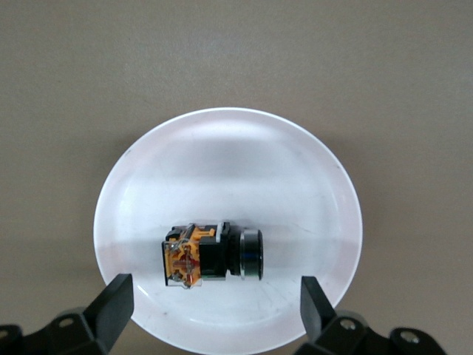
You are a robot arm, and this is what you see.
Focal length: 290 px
Lining up the fingers on the pink plate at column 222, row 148 means moving them 0cm to the right and 8cm up.
Measured from the camera, the pink plate is 20cm away.
The distance separating the orange switch from the fingertips is 3cm.
